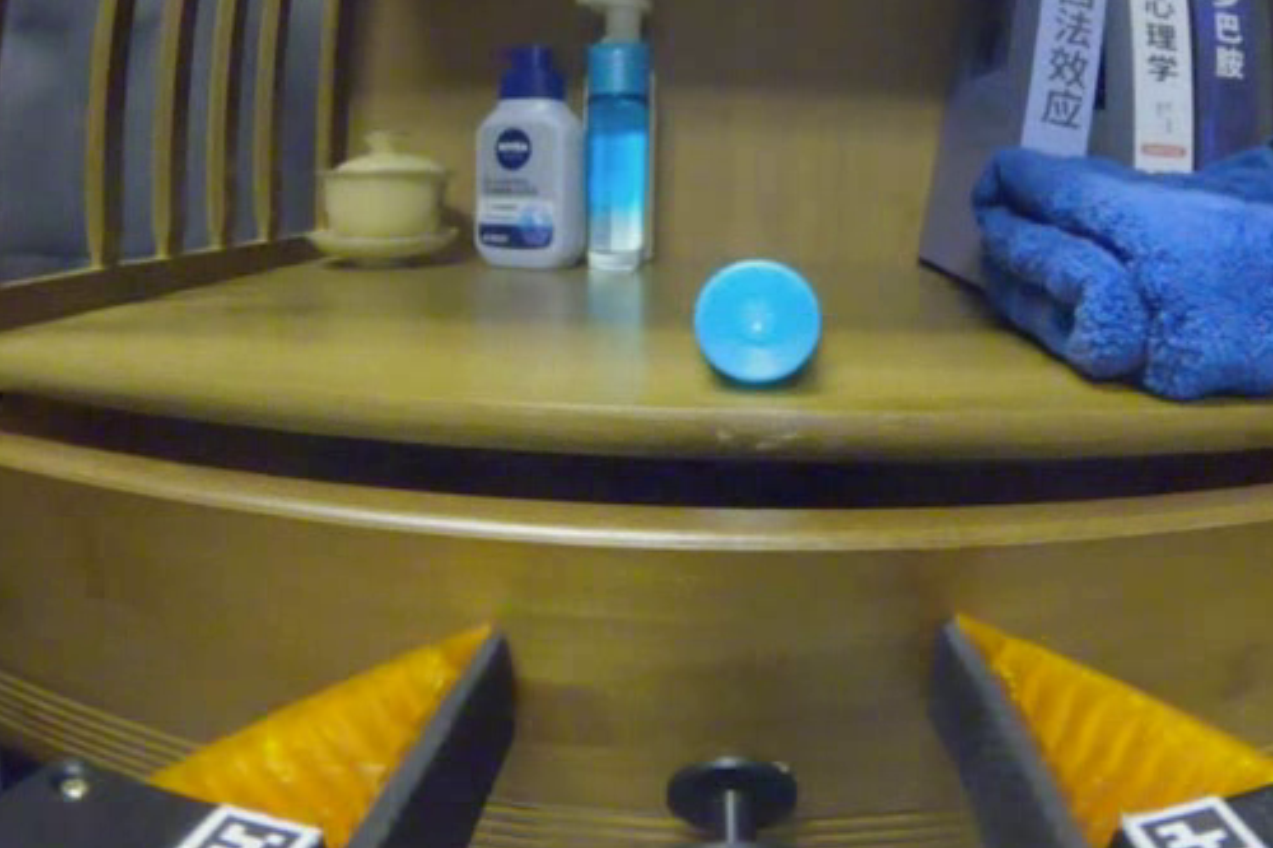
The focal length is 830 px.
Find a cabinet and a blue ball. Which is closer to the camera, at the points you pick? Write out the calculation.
Cabinet: pixel (716, 143), depth ≈ 52.7 cm
Blue ball: pixel (759, 322), depth ≈ 20.6 cm
Comparison: 20.6 < 52.7
Closer: blue ball
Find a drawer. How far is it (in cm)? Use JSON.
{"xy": [716, 602], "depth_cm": 14.1}
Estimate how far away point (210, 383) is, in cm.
19.3
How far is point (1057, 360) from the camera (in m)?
0.247
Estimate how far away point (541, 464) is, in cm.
19.1
